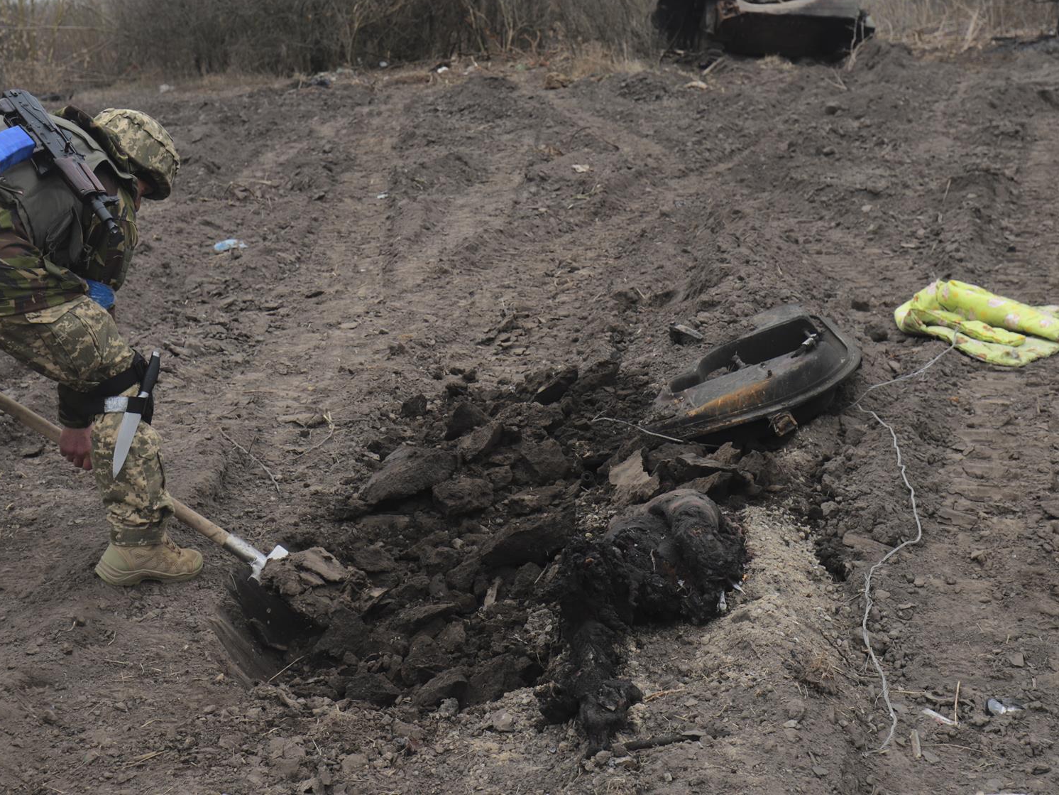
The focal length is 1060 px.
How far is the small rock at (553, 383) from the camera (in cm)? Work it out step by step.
Edges: (538, 402), (576, 367)
True size ≈ 25.0 cm
Size in pixels = √((576 − 538)² + (402 − 367)²) = 52 px
Distance from the camera = focal length × true size / size in pixels = 1060 × 25.0 / 52 = 509.6 cm
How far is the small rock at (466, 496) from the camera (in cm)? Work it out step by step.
Edges: (433, 500), (493, 487)
True size ≈ 24.4 cm
Size in pixels = √((493 − 433)² + (500 − 487)²) = 61 px
Distance from the camera = focal length × true size / size in pixels = 1060 × 24.4 / 61 = 424.0 cm
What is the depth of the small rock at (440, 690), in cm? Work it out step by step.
Edges: (413, 694), (468, 681)
True size ≈ 17.1 cm
Size in pixels = √((468 − 413)² + (694 − 681)²) = 57 px
Distance from the camera = focal length × true size / size in pixels = 1060 × 17.1 / 57 = 318.0 cm
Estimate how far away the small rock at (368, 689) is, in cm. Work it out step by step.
Edges: (347, 682), (399, 693)
True size ≈ 16.6 cm
Size in pixels = √((399 − 347)² + (693 − 682)²) = 53 px
Distance from the camera = focal length × true size / size in pixels = 1060 × 16.6 / 53 = 332.0 cm
